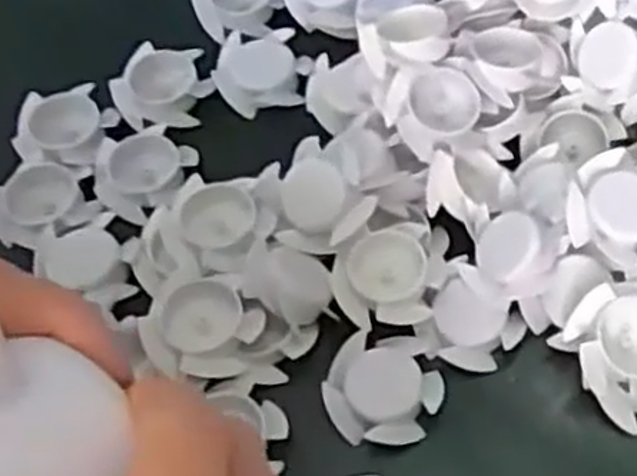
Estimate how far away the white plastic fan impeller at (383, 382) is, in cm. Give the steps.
Edges: (321, 389), (445, 389)
True size ≈ 4.3 cm
Size in pixels = 445 − 321 = 124 px
Focal length ≈ 980 px
Distance from the camera = focal length × true size ÷ size in pixels = 980 × 4.3 ÷ 124 = 34.0 cm
